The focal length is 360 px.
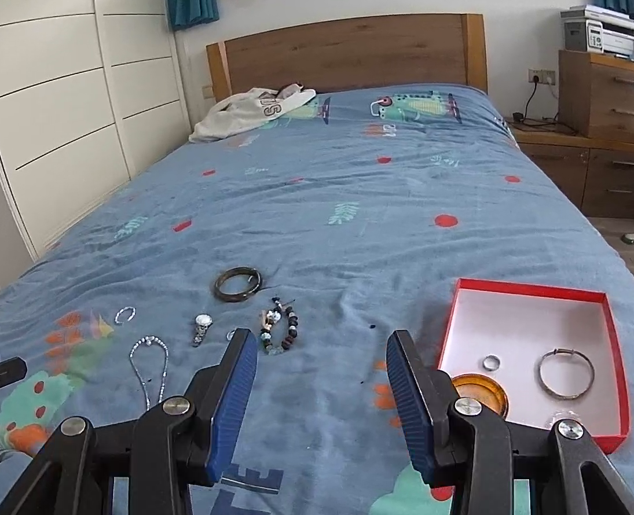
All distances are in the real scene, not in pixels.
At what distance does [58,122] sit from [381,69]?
160.1 centimetres

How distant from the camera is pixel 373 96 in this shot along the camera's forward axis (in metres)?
1.475

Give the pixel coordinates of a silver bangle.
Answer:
(565, 372)

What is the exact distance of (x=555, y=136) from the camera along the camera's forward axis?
134.7 centimetres

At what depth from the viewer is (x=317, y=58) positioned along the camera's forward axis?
5.685ft

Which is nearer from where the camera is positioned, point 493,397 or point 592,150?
point 493,397

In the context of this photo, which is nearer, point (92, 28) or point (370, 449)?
point (370, 449)

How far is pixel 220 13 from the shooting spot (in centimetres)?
172.6

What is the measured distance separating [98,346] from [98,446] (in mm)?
495

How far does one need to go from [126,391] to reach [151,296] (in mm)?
189

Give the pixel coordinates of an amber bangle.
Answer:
(484, 393)

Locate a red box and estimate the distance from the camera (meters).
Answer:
[614, 361], 0.272 meters

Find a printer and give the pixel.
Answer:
(603, 34)

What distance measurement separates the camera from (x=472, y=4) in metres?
1.397

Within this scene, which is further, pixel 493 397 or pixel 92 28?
pixel 92 28

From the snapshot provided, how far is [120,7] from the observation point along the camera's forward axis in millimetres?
1334

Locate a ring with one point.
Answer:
(490, 362)

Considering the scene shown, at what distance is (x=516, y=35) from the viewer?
4.674ft

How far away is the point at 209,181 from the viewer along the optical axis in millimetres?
1004

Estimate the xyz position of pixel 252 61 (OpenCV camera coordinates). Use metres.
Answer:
(-0.379, -1.132, 1.816)

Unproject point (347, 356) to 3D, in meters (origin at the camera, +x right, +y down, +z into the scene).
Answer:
(0.034, 0.113, 0.393)

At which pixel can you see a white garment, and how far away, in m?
(249, 109), 1.557 m

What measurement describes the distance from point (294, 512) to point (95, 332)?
1.389 feet
